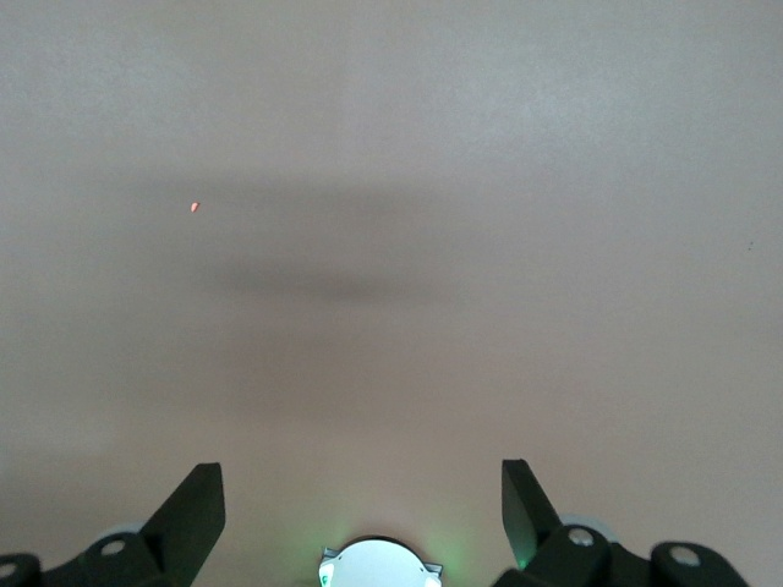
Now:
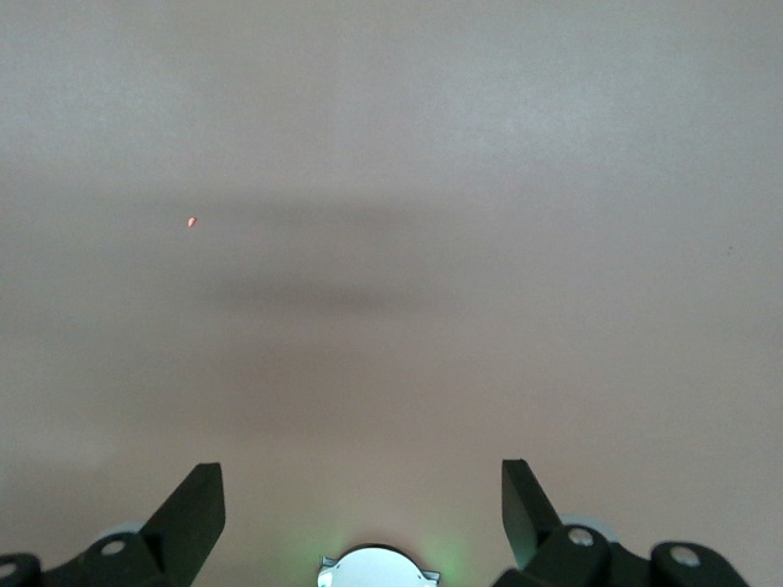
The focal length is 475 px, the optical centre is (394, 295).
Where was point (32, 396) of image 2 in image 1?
[31, 382]
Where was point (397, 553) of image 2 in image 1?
[398, 545]
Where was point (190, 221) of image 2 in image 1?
[192, 206]
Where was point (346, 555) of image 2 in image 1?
[348, 547]
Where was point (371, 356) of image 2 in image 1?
[377, 347]
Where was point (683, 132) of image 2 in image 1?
[707, 122]
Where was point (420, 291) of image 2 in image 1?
[429, 282]
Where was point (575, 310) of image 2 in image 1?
[588, 304]
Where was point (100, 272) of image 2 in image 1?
[100, 256]
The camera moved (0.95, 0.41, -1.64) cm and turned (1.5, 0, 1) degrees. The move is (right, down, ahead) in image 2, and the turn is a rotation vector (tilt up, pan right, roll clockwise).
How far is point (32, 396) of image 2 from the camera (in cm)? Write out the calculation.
In image 1: (31, 382)
Lens distortion: small
With the camera's turn undone = (31, 382) rotated by (-1.5, 0, -1) degrees = (31, 401)
Shift in y = 401 - 396 = 5 px, too small to triangulate
Depth: about 71.0 cm
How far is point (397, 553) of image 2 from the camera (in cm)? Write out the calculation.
In image 1: (398, 545)
Lens distortion: small
With the camera's turn undone = (398, 545) rotated by (-1.5, 0, -1) degrees = (403, 561)
Shift in y = 561 - 553 = 8 px, too small to triangulate
Depth: about 71.5 cm
